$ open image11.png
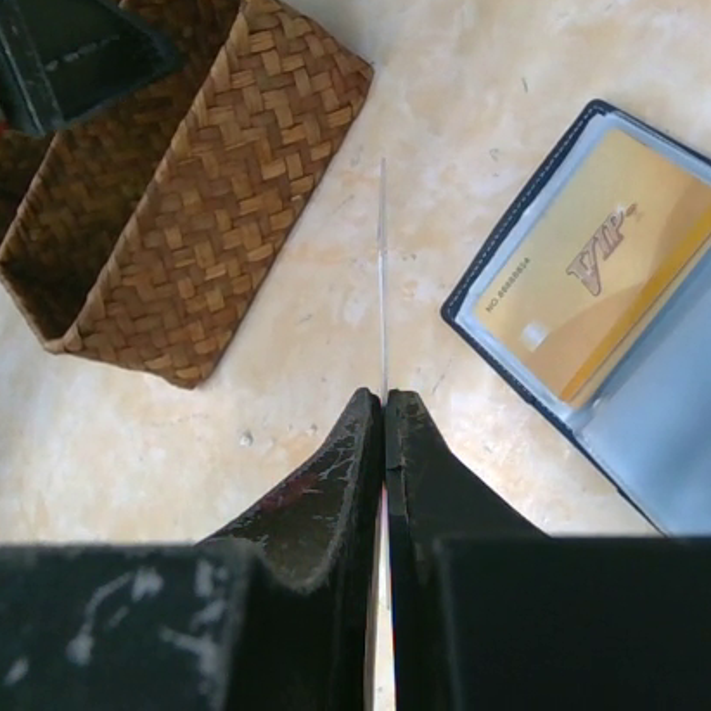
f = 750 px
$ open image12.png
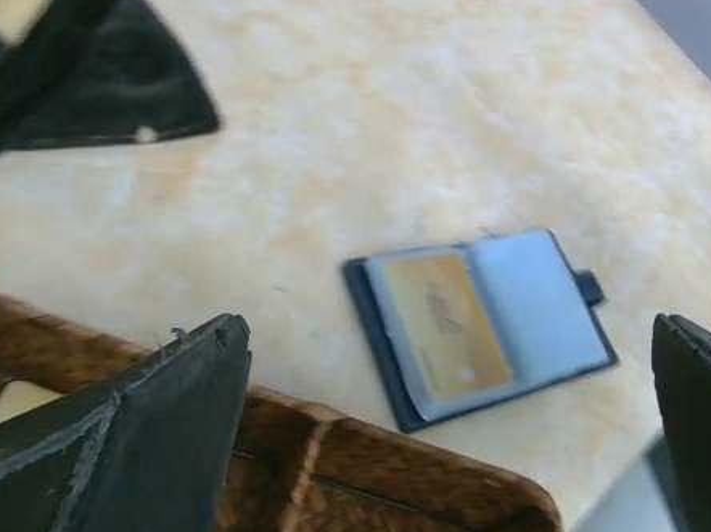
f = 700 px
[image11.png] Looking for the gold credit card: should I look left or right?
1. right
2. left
1.
